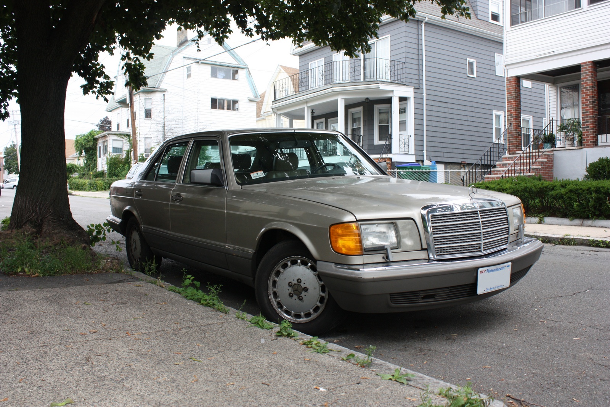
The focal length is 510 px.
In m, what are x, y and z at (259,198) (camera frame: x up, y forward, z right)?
(0.04, 4.26, -0.38)

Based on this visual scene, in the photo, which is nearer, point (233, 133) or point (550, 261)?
point (233, 133)

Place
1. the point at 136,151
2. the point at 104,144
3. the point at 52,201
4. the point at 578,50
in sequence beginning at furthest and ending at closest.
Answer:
the point at 104,144
the point at 136,151
the point at 578,50
the point at 52,201

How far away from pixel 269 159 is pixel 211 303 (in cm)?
152

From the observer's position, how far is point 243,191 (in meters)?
4.48

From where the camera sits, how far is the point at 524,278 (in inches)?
228

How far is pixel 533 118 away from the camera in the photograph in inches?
1040

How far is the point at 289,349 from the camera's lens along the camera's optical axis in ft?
10.4

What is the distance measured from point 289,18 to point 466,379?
8.41 meters

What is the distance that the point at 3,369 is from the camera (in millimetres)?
2820

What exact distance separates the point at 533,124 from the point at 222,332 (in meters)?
26.6

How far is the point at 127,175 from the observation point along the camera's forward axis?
7.64 metres

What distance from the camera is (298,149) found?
513cm

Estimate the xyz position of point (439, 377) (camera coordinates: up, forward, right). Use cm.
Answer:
(-106, 309, 82)

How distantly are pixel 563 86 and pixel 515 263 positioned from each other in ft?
55.0

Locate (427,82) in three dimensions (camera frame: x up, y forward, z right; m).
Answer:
(5.31, 22.39, 5.41)

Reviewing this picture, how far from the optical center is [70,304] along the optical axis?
412cm

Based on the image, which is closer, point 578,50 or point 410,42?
point 578,50

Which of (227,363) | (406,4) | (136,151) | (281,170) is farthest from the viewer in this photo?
(136,151)

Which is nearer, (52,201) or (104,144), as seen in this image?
(52,201)

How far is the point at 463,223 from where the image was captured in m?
3.68

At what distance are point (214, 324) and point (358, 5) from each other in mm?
7482

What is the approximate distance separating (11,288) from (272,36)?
791cm
